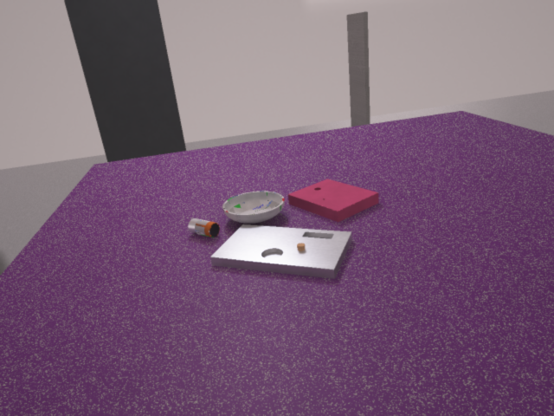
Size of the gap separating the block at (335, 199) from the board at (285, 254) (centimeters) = 6.1
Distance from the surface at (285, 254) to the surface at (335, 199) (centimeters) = 19.7
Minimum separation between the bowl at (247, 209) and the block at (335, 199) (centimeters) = 2.6
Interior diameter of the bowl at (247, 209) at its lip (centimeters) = 10.5
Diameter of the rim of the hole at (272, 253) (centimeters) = 3.3
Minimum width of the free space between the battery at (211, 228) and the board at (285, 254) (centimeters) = 3.8
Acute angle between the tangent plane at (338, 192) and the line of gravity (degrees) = 90
